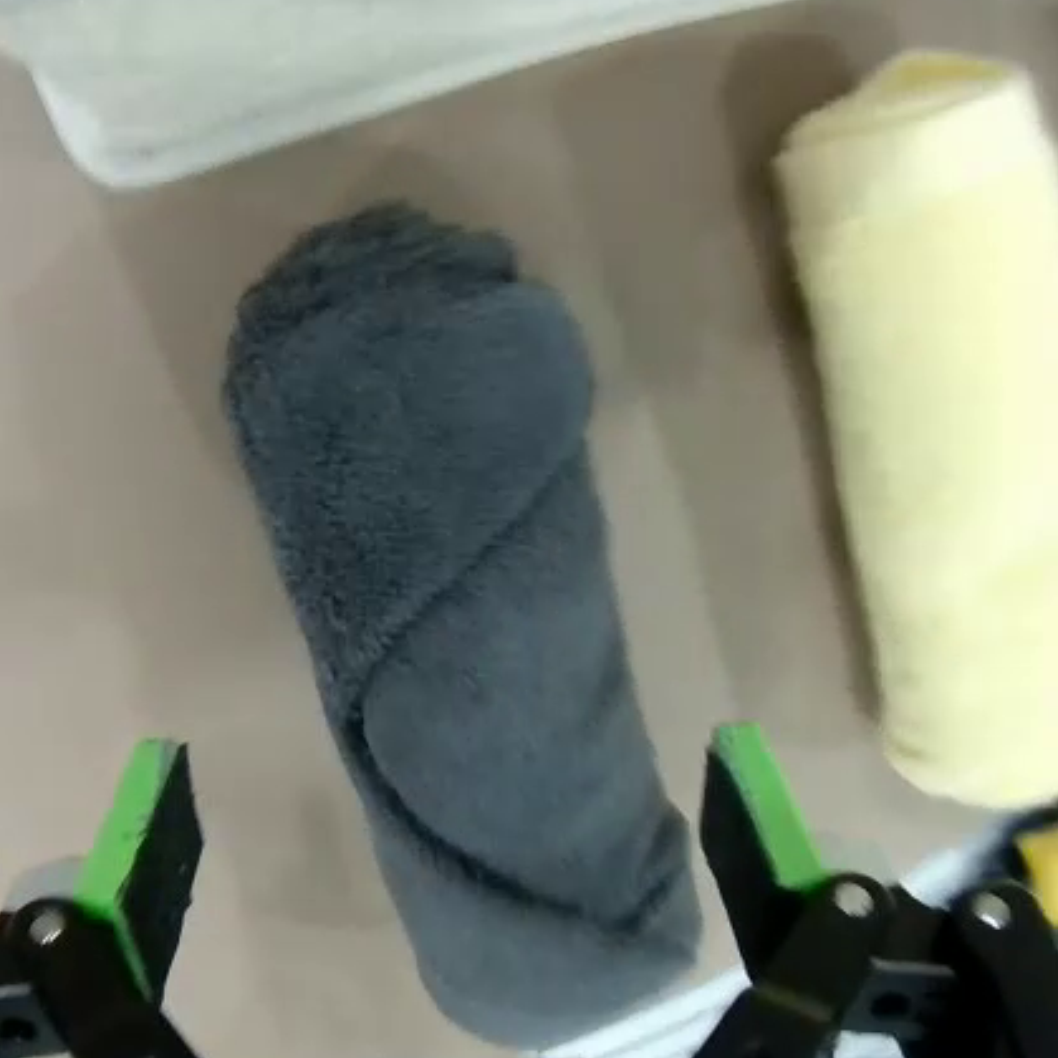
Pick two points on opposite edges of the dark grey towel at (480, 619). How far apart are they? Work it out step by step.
True span ≈ 6.7 cm
Edges: (316, 674), (613, 576)
Span in pixels = sqrt((613 - 316)^2 + (674 - 576)^2) = 313 px
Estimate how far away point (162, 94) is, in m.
0.15
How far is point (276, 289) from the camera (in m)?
0.18
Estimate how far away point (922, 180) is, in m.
0.19
